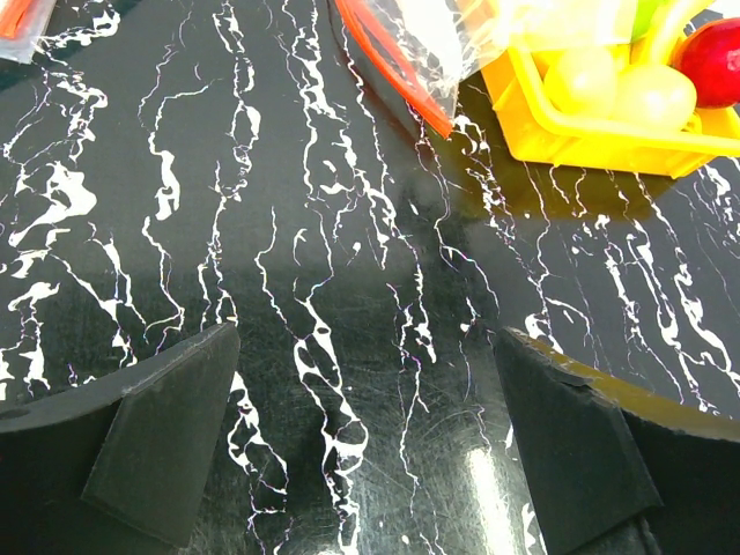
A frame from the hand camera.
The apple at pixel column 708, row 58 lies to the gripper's right.
